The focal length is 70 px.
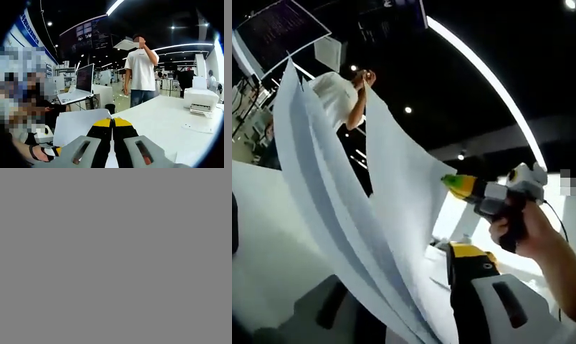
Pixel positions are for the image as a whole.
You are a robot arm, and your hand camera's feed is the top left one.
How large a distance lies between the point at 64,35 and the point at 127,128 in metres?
0.918

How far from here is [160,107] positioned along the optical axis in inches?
20.08

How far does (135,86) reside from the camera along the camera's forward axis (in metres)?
0.944

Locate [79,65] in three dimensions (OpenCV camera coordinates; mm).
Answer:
(-2310, -1386, 4697)

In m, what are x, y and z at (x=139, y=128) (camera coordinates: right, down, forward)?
(0.143, 0.230, 0.317)

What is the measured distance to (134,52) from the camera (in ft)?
3.171

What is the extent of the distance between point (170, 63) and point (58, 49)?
5.430 m

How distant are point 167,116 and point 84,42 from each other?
875mm

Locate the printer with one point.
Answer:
[200, 99]

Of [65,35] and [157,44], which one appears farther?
[157,44]

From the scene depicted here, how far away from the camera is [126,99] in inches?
137.16

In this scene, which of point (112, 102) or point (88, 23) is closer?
point (88, 23)

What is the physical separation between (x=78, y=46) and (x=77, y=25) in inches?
8.95

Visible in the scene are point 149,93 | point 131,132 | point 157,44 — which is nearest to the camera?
point 131,132

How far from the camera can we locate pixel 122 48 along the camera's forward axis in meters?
3.257

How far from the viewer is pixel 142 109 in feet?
1.780

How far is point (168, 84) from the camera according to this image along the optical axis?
3.873m

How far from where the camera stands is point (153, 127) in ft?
0.984

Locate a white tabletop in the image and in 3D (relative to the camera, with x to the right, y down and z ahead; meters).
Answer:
[168,122], at (0.332, 0.222, 0.296)
